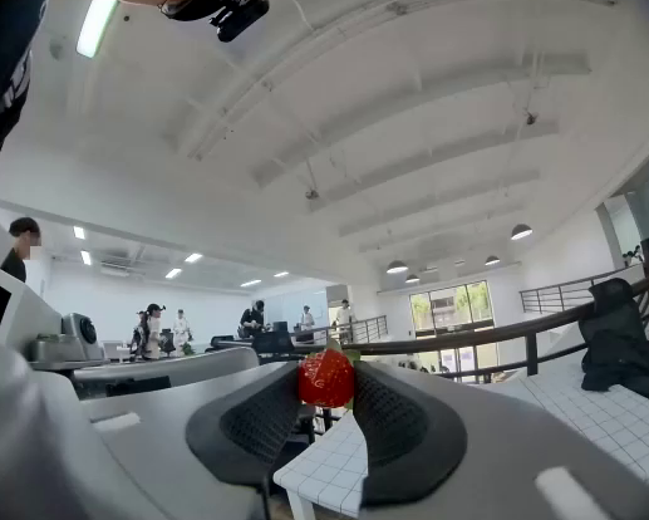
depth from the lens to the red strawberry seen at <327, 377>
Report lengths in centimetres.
I'd say 9.3 centimetres.
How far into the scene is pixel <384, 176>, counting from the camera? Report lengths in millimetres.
The depth is 3367 millimetres.
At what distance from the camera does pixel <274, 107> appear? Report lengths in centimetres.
Pixel <274, 107> sits about 190.6 centimetres away.
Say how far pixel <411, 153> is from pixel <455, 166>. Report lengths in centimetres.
~102.9 centimetres
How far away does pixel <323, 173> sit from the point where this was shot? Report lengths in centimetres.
It's 322.7 centimetres away.
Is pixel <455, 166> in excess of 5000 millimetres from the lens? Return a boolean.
False
